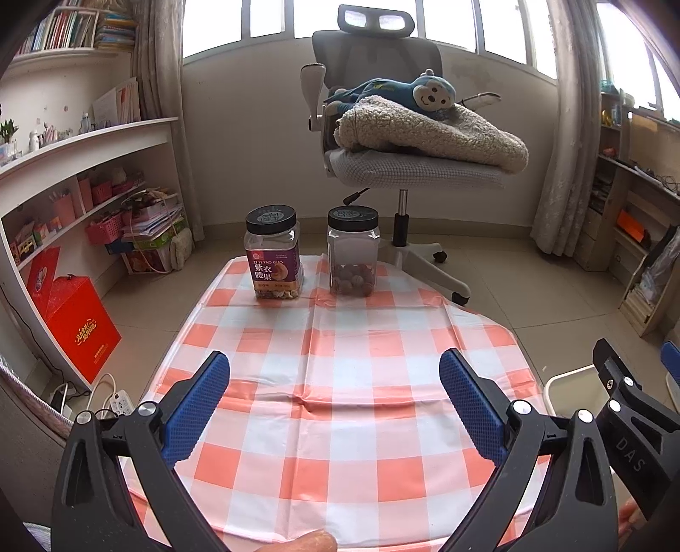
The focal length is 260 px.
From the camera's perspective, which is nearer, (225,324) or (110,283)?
(225,324)

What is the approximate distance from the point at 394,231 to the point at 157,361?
3.011 ft

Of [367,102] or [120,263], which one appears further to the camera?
[120,263]

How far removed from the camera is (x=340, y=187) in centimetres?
126.0

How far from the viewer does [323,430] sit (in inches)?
11.48

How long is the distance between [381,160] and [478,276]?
0.78 m

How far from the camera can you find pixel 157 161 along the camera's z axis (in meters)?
1.03

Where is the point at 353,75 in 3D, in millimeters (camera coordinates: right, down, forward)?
(71, -762, 749)

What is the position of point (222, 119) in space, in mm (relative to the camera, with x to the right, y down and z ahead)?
(-559, -803, 1031)

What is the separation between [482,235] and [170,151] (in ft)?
5.82

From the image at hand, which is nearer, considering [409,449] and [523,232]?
[409,449]

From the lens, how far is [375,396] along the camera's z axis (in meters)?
0.33

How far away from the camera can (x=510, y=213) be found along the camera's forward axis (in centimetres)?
127.3

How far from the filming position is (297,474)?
0.24 metres

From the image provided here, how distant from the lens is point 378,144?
0.52 meters

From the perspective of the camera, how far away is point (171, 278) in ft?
3.58

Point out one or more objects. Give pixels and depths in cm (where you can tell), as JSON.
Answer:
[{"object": "checked cloth", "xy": [340, 382], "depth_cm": 35.3}, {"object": "clear jar", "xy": [353, 252]}]

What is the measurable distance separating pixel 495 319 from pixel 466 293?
0.15 m
